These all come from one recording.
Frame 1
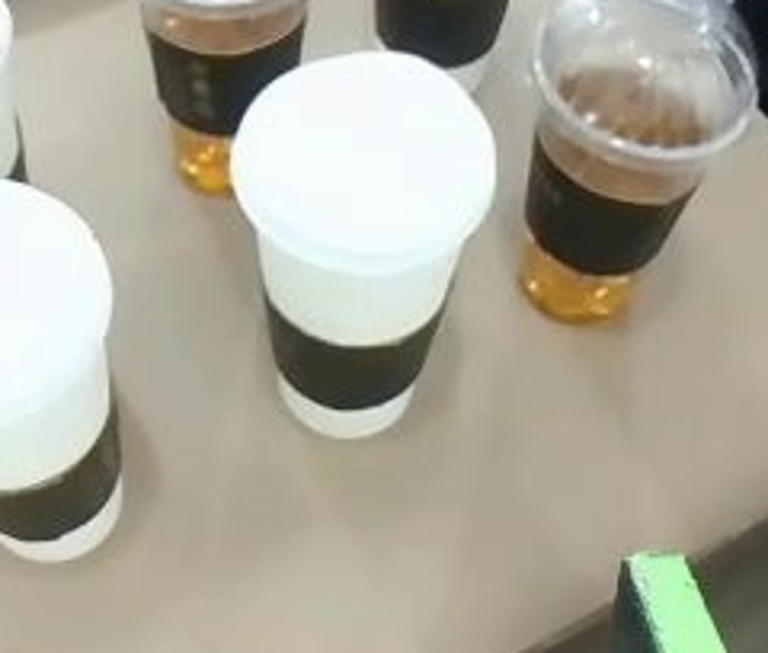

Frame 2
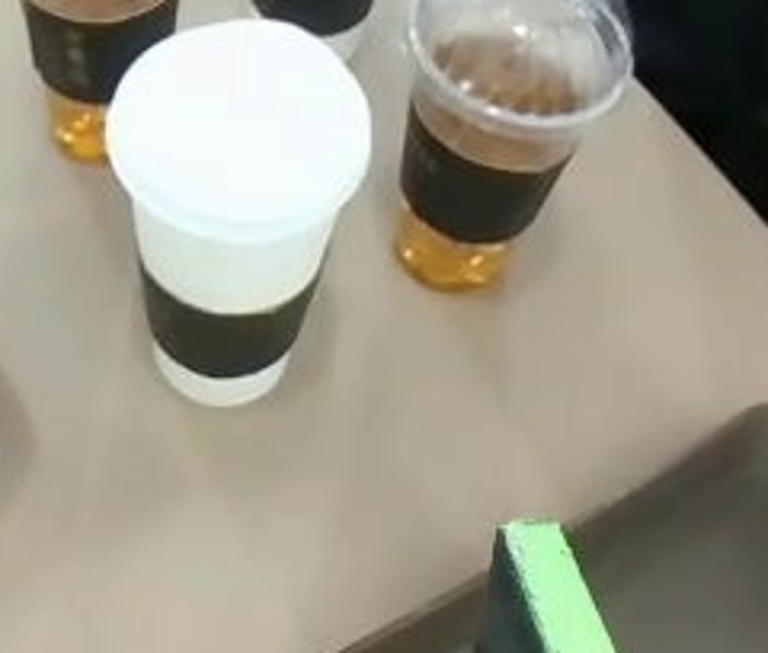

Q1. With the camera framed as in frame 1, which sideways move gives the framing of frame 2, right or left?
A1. Right.

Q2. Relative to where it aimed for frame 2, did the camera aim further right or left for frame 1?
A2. Left.

